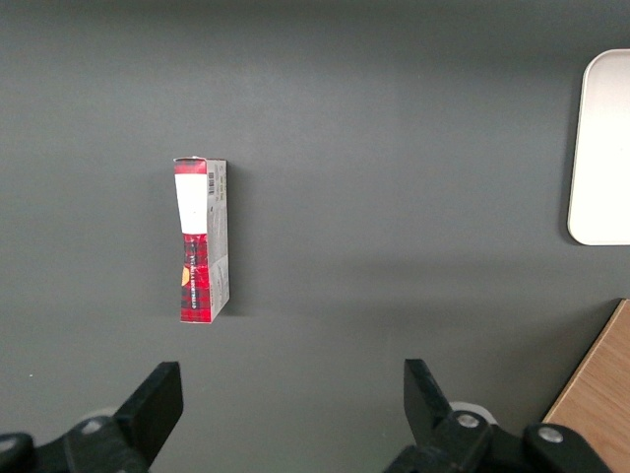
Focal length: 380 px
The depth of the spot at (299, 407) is 60.5 cm.
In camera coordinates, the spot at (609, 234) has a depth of 55.2 cm.
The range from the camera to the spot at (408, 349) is 59.2 cm.
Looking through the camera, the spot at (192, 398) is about 61.3 cm away.
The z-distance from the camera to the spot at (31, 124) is 52.3 cm.
